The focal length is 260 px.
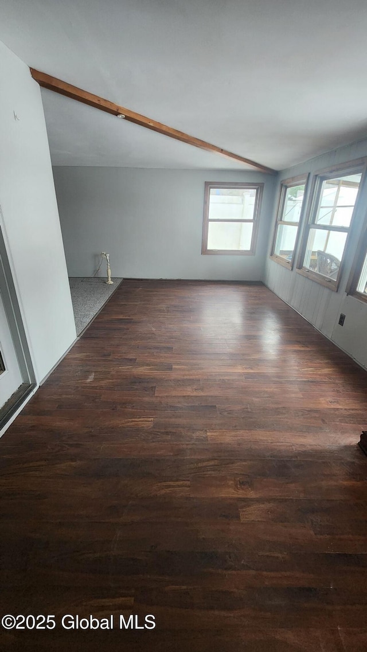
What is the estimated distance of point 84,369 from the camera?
2529 millimetres

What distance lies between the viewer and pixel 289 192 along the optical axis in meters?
4.71

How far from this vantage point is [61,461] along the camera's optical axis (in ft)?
5.25

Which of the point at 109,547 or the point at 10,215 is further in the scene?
the point at 10,215

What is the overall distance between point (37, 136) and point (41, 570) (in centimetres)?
279

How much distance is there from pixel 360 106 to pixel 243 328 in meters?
2.35

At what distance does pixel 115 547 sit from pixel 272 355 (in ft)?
7.27

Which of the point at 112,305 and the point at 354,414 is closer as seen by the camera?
the point at 354,414

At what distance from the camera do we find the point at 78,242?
5621mm

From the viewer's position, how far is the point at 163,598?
1.04 metres

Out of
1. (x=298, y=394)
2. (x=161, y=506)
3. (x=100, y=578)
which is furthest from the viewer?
(x=298, y=394)

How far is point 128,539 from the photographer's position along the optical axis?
123cm

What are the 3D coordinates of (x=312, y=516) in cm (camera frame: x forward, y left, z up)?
(134, -66, -97)

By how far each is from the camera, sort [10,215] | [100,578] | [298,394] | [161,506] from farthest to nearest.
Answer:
[298,394], [10,215], [161,506], [100,578]

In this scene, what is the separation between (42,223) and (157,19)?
152 cm

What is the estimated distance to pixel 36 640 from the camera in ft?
3.09

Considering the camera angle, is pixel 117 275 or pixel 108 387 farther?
pixel 117 275

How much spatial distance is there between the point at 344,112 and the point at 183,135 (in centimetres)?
181

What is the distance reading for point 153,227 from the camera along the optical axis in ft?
18.1

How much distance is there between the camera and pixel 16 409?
6.35ft

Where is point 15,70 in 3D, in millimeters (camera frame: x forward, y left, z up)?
(1801, 1151, 1751)

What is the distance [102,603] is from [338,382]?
230cm

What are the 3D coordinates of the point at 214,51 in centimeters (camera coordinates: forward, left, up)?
(153, -18, 160)
